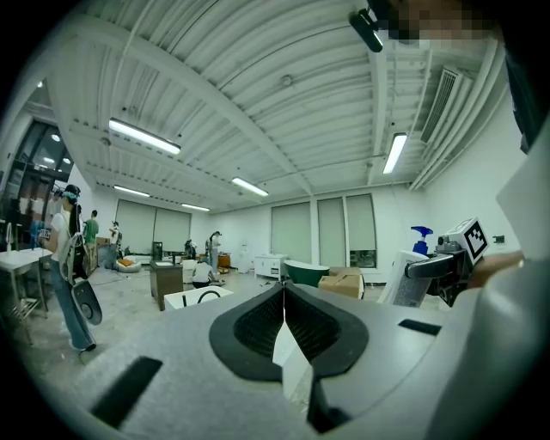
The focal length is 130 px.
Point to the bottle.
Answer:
[407,293]

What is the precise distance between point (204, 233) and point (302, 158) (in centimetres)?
539.3

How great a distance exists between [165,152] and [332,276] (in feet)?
14.717

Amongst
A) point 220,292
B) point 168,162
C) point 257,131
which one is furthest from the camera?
point 168,162

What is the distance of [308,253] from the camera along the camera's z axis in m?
4.015

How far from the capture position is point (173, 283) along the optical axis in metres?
1.731

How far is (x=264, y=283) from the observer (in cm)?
356.3

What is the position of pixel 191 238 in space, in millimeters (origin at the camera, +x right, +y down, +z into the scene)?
(-3894, 815, 5097)

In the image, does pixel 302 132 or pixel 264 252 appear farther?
pixel 264 252

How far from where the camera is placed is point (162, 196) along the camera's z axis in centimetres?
411.0

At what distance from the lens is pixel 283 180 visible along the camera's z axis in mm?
3490

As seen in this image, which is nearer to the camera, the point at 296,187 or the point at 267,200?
the point at 296,187

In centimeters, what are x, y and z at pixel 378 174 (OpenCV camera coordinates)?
(255.8, -119.3, 278.9)

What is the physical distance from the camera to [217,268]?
14.908ft

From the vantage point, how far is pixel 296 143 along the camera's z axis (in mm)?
2062

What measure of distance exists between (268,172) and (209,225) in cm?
448.1

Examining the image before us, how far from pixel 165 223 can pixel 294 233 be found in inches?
210.72

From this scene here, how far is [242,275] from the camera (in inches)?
168.99
